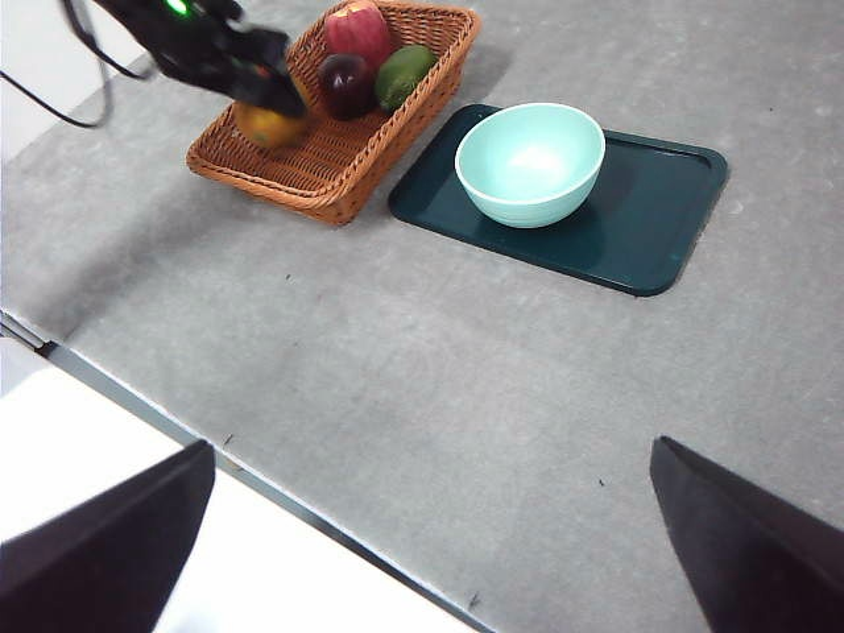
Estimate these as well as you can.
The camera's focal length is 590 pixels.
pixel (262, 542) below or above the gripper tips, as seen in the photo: below
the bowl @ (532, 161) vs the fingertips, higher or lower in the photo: higher
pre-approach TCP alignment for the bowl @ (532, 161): right: 0.088 metres, then up: 0.008 metres
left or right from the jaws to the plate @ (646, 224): right
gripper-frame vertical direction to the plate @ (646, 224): down
